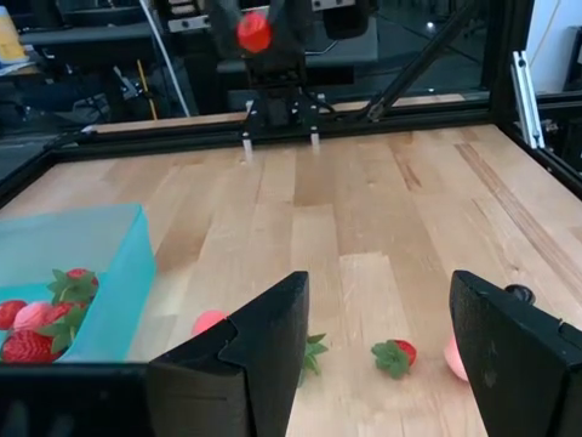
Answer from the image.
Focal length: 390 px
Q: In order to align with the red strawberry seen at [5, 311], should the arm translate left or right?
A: left
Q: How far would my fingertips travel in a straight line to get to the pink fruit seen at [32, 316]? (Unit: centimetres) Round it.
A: 32
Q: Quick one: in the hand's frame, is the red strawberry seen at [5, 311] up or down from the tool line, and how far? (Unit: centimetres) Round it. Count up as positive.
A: -12
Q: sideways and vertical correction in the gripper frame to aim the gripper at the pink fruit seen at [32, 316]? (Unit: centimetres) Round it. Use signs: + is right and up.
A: -26, -12
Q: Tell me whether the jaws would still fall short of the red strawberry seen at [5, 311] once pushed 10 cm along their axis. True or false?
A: True
